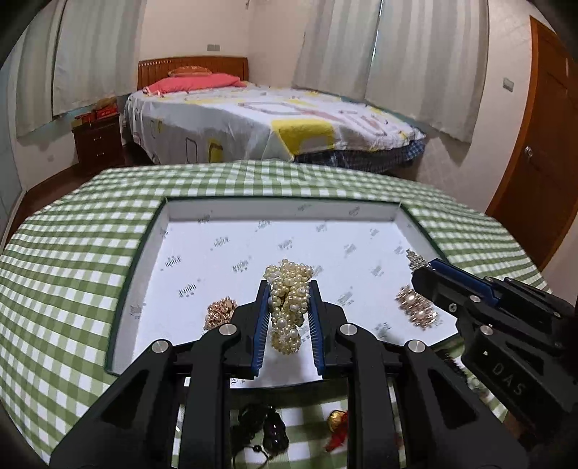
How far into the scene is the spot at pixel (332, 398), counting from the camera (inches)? about 5.1 inches
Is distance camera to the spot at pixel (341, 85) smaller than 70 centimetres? no
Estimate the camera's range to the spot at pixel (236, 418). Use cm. about 10.9 centimetres
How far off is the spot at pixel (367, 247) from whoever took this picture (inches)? about 10.4 inches
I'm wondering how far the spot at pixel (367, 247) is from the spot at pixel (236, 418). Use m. about 0.230 metres
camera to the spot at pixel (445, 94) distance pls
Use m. about 1.013 metres
